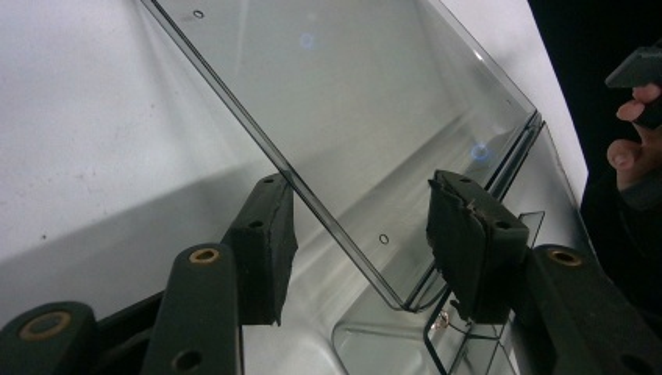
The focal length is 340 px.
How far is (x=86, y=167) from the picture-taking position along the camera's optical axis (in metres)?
0.084

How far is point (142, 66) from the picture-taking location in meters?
0.098

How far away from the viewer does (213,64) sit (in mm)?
113

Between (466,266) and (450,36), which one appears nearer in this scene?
(466,266)

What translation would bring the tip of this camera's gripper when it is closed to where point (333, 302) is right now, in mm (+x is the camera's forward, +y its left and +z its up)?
(12, 9, -35)

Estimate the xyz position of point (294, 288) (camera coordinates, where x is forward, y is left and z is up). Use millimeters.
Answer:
(116, 13, -34)

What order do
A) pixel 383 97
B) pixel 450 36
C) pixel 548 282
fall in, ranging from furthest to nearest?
pixel 450 36 > pixel 383 97 > pixel 548 282

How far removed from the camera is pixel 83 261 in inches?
3.13

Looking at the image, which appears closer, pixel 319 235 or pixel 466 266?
pixel 466 266

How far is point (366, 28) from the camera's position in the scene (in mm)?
178

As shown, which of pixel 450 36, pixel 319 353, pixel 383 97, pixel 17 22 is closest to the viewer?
pixel 17 22

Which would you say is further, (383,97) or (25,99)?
(383,97)

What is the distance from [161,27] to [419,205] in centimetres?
13.5

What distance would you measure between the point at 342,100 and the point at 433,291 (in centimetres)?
9.7

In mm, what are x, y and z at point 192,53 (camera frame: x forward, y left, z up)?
(109, 45, 43)

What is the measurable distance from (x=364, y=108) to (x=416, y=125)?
42 millimetres

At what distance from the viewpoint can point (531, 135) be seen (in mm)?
181

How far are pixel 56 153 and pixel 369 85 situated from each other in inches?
5.13

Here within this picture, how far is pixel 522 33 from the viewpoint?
0.385 meters

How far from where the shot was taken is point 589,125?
1.471 ft

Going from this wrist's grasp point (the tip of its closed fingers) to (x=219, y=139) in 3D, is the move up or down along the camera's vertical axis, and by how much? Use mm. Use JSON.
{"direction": "up", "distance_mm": 23}

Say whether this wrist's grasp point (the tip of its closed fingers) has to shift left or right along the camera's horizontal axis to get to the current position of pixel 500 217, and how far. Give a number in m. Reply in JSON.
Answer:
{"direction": "right", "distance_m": 0.027}

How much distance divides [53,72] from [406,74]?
0.536 ft

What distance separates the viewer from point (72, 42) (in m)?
0.087

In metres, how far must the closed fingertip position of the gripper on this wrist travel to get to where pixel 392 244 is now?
0.049

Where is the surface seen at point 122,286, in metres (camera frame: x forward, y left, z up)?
(0.084, 0.052, -0.024)
